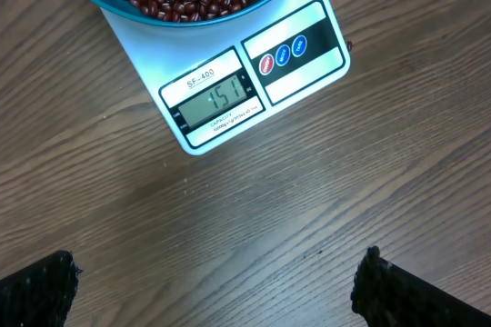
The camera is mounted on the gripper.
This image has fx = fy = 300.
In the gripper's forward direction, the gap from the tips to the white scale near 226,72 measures 16.7 cm.
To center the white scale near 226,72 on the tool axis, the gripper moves 0.4 cm right and 3.6 cm up.
